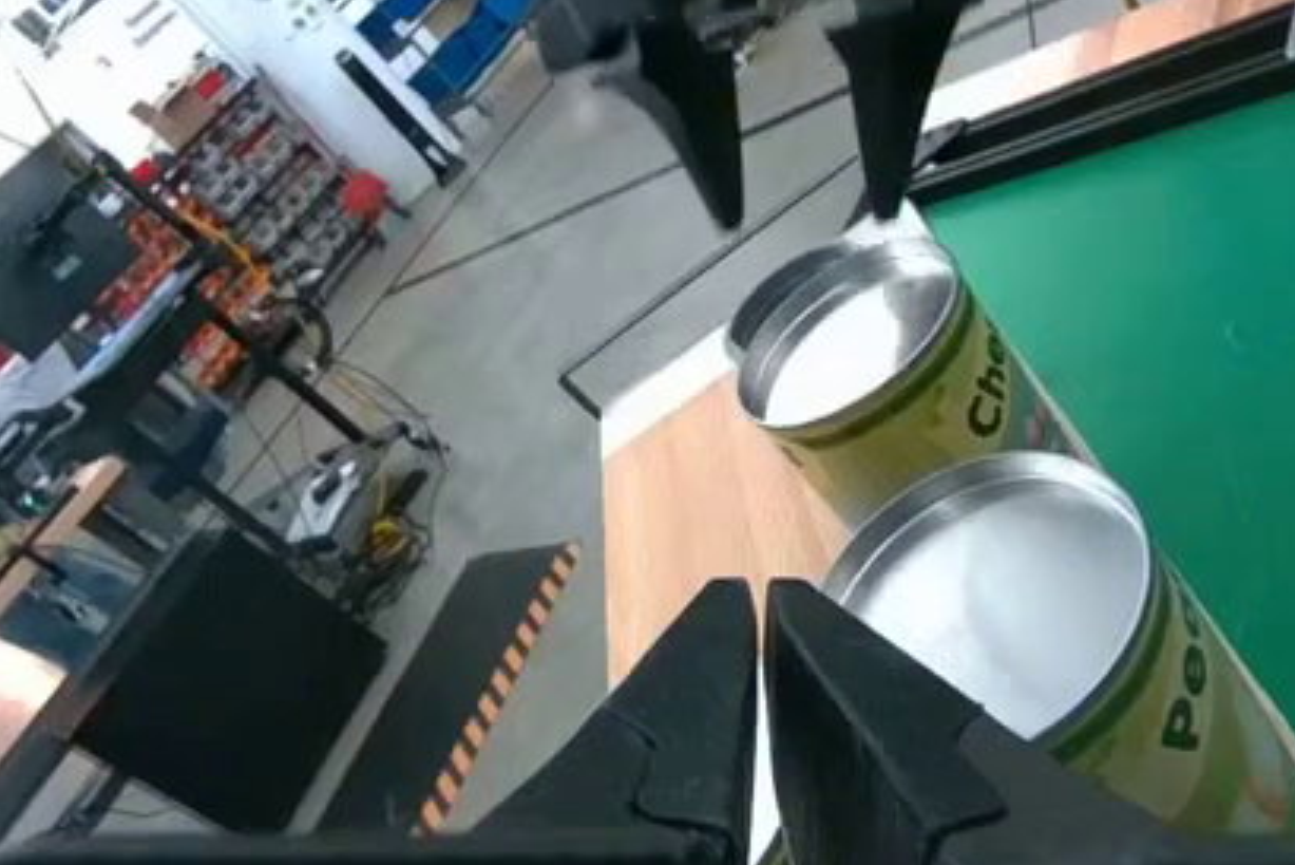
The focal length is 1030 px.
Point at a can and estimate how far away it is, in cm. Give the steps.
Position in the image: (884, 381)
Endpoints: (794, 461), (993, 326)
Span in pixels = √((993 − 794)² + (461 − 326)²) = 240 px
Physical span ≈ 6.0 cm
Depth = focal length × physical span / span in pixels = 1030 × 6.0 / 240 = 25.8 cm
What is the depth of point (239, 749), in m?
2.49
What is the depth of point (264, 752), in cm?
252.6
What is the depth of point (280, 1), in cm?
547.7
